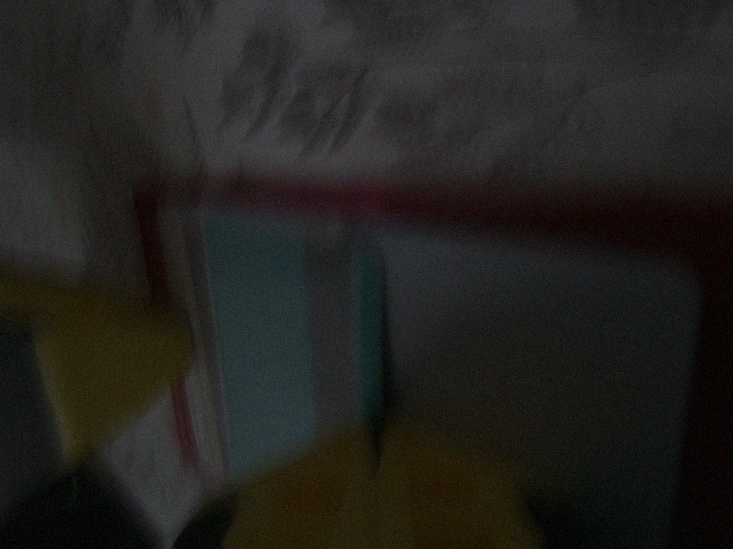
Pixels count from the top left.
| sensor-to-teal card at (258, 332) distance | 4.4 inches |
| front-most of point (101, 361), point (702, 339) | Point (702, 339) |
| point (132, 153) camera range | 5.9 inches |
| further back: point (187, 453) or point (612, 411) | Point (187, 453) |
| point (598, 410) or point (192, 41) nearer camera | Point (598, 410) |
